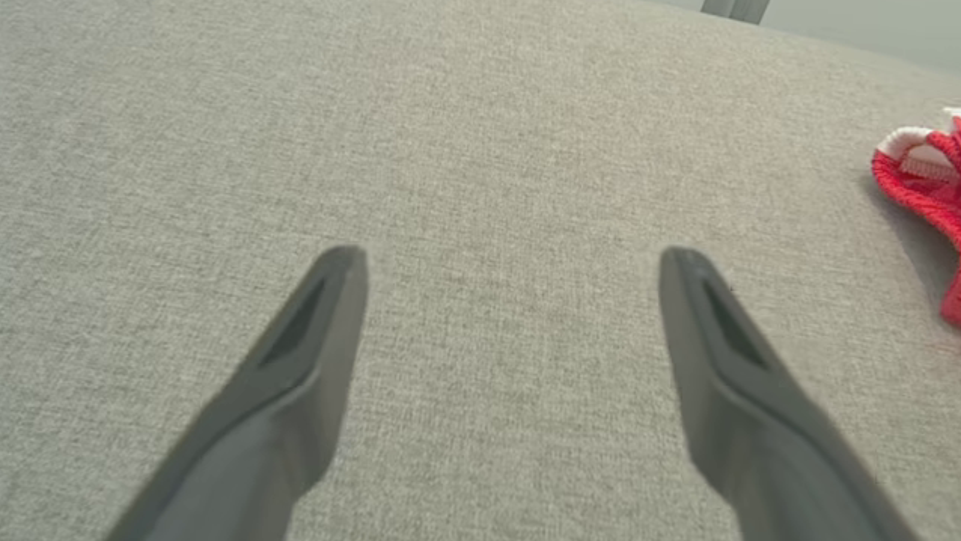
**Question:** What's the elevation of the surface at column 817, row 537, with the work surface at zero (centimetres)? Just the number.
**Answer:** 11.2

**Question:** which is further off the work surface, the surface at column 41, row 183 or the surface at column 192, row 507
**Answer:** surface at column 192, row 507

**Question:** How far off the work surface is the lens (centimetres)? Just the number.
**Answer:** 17.2

